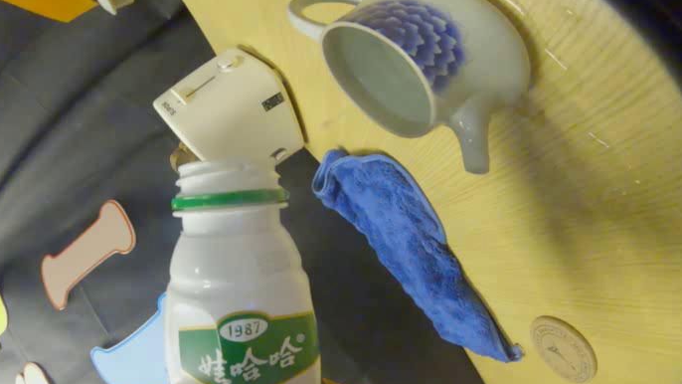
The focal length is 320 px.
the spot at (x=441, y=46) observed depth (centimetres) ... 10.8
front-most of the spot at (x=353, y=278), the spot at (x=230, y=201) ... spot at (x=230, y=201)
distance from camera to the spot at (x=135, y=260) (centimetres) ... 53.0
